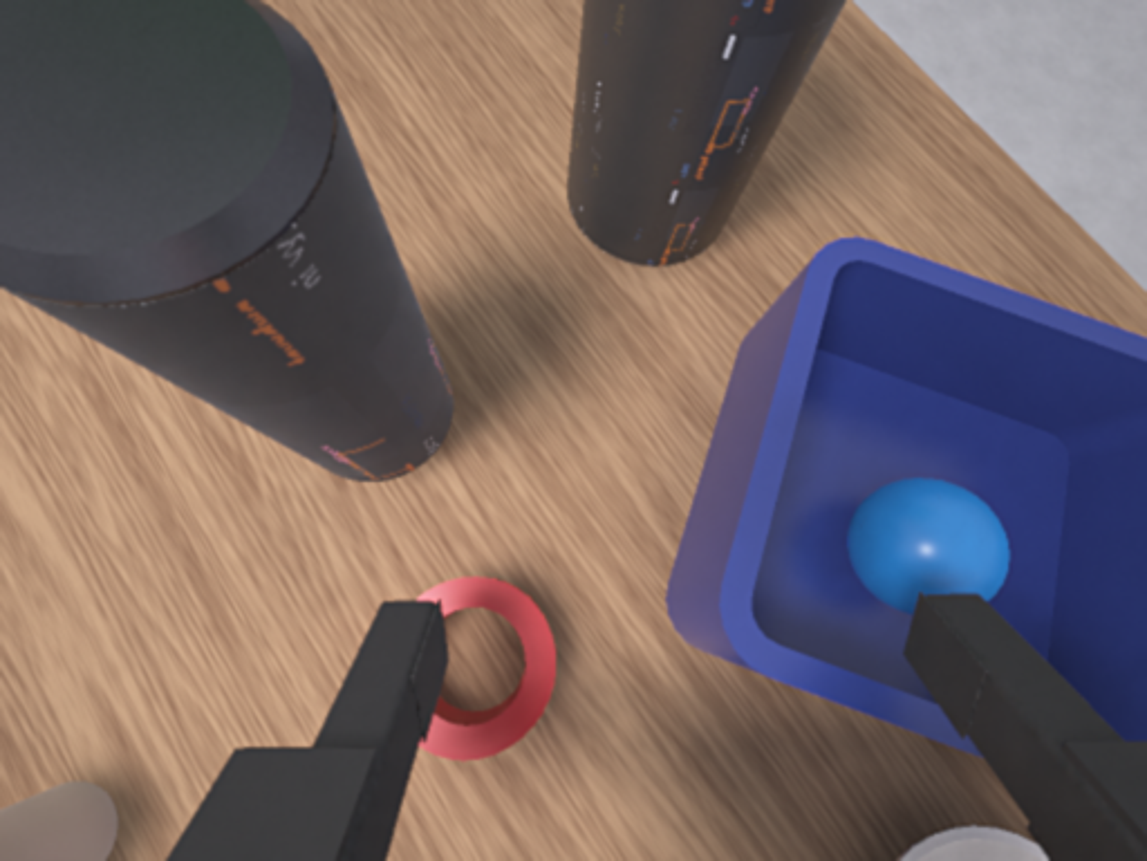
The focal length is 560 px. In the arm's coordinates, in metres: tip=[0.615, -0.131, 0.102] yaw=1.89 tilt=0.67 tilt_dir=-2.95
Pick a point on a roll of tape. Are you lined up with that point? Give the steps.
Roll of tape: pixel (532, 698)
Where the gripper would land if lowered straight down: (632, 613)
Offset right in the picture ≈ -0.033 m
Offset up in the picture ≈ -0.022 m
Picture right, in the arm's axes = (cos(yaw), sin(yaw)) = (cos(1.89), sin(1.89)) = (-0.314, 0.949)
Picture up, in the arm's axes = (-sin(yaw), cos(yaw)) = (-0.949, -0.314)
Move = offset right × picture right + offset up × picture up = -0.033 × (-0.314, 0.949) + (-0.022) × (-0.949, -0.314) = (0.031, -0.024) m
Goal = tip + move = (0.615, -0.131) + (0.031, -0.024) = (0.646, -0.155) m
Length of the move = √(0.031² + (-0.024)²) = 0.039 m
Lined up (within 0.02 m)? 0.039 ≥ 0.02, so no
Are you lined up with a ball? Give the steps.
Ball: pixel (926, 543)
Where the gripper would land if lowered straight down: (632, 613)
Offset right in the picture ≈ 0.078 m
Offset up in the picture ≈ 0.019 m
Picture right, in the arm's axes = (cos(yaw), sin(yaw)) = (cos(1.89), sin(1.89)) = (-0.314, 0.949)
Picture up, in the arm's axes = (-sin(yaw), cos(yaw)) = (-0.949, -0.314)
Move = offset right × picture right + offset up × picture up = 0.078 × (-0.314, 0.949) + 0.019 × (-0.949, -0.314) = (-0.043, 0.068) m
Goal = tip + move = (0.615, -0.131) + (-0.043, 0.068) = (0.572, -0.063) m
Length of the move = √((-0.043)² + 0.068²) = 0.080 m
Lined up (within 0.02 m)? 0.080 ≥ 0.02, so no
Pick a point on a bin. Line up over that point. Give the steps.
Bin: pixel (937, 413)
Where the gripper would land if lowered straight down: (632, 613)
Offset right in the picture ≈ 0.120 m
Offset up in the picture ≈ 0.069 m
Picture right, in the arm's axes = (cos(yaw), sin(yaw)) = (cos(1.89), sin(1.89)) = (-0.314, 0.949)
Picture up, in the arm's axes = (-sin(yaw), cos(yaw)) = (-0.949, -0.314)
Move = offset right × picture right + offset up × picture up = 0.120 × (-0.314, 0.949) + 0.069 × (-0.949, -0.314) = (-0.103, 0.092) m
Goal = tip + move = (0.615, -0.131) + (-0.103, 0.092) = (0.512, -0.039) m
Length of the move = √((-0.103)² + 0.092²) = 0.138 m
Lined up to begin with (within 0.02 m)? 0.138 ≥ 0.02, so no
